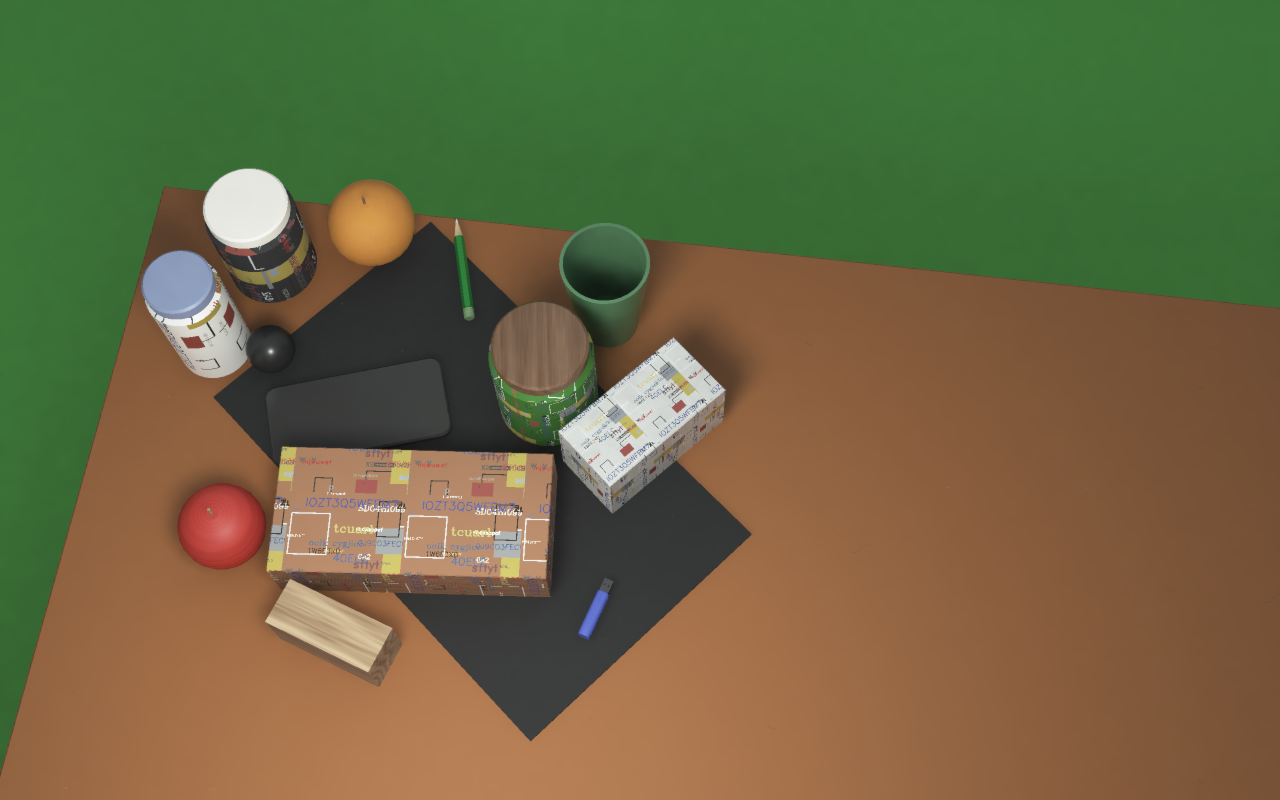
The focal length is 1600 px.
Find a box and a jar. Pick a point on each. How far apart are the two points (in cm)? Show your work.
Box: at (414, 521), depth: about 130.7 cm
Jar: at (542, 370), depth: about 128.5 cm
Gap across the image: about 16.2 cm
Depth gap = 130.7 - 128.5 = 2.2 cm
Straight-line distance = sqrt(gap across the image^2 + depth gap^2) = sqrt(16.2^2 + 2.2^2) = 16.3 cm
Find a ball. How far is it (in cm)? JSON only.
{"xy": [270, 348], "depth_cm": 138.6}
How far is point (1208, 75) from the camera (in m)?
2.257
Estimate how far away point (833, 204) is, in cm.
218.6
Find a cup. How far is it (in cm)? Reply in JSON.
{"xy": [605, 277], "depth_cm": 141.9}
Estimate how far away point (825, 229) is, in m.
2.171
